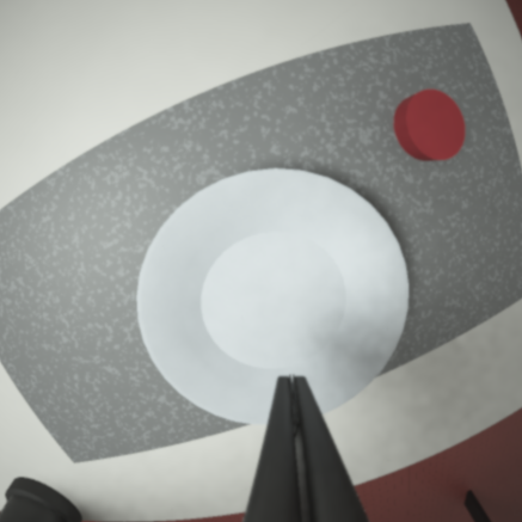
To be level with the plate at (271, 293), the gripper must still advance 5.6cm.
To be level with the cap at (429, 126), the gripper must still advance 6.8cm.
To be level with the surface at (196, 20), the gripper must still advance 9.4cm.
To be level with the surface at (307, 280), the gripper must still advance 5.8cm.
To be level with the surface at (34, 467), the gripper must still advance 0.9cm.
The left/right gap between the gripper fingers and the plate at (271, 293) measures 0.8cm left.
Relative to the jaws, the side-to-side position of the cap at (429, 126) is 7.7cm right.
